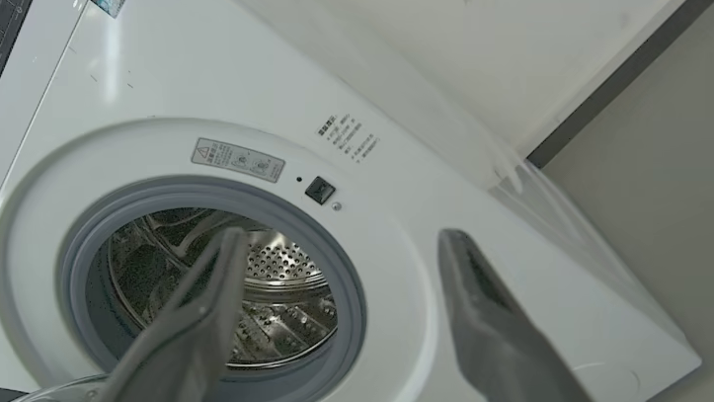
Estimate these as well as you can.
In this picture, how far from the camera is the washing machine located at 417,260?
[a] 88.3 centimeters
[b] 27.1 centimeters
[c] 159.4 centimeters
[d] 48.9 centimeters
[d] 48.9 centimeters

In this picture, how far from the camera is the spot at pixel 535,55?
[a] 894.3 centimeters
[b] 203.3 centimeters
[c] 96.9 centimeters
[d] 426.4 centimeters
[c] 96.9 centimeters

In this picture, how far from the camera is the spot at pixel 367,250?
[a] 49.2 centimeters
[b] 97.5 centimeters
[a] 49.2 centimeters

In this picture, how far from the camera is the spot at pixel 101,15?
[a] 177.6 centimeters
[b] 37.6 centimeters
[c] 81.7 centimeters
[b] 37.6 centimeters

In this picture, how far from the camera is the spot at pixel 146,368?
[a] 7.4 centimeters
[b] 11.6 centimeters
[a] 7.4 centimeters

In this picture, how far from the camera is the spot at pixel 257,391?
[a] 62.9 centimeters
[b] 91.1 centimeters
[a] 62.9 centimeters

